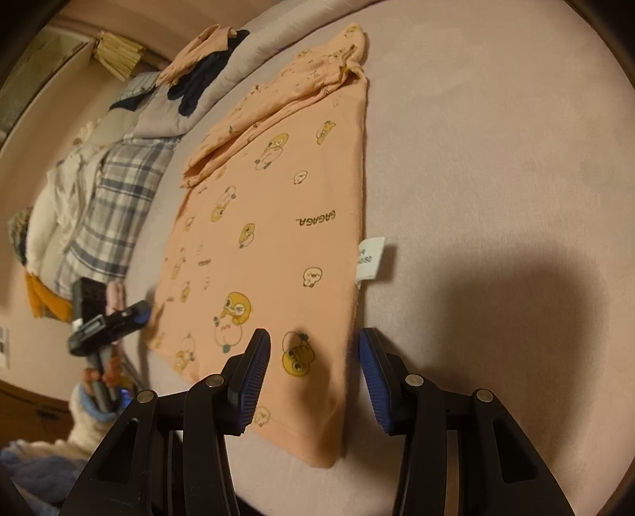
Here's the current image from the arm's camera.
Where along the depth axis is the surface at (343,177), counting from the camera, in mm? I'd say 143 millimeters.
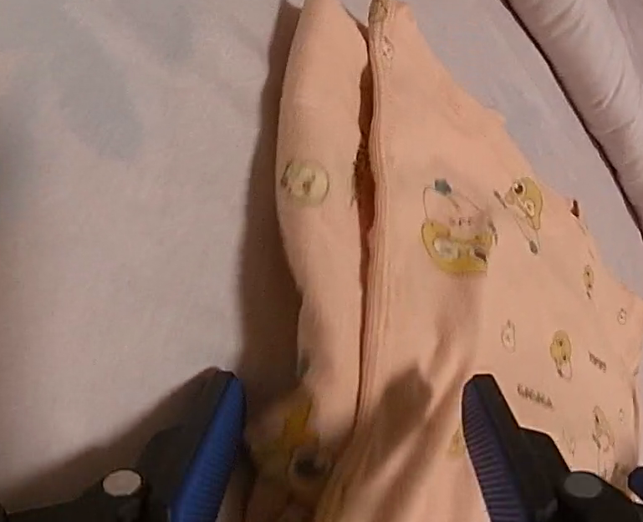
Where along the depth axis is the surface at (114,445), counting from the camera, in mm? I'd say 85 millimeters.
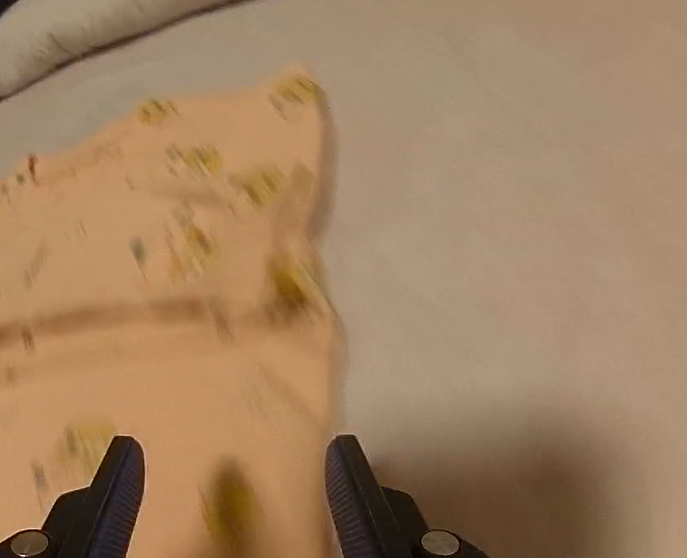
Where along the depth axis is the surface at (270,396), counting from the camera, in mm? I'd say 148 millimeters.
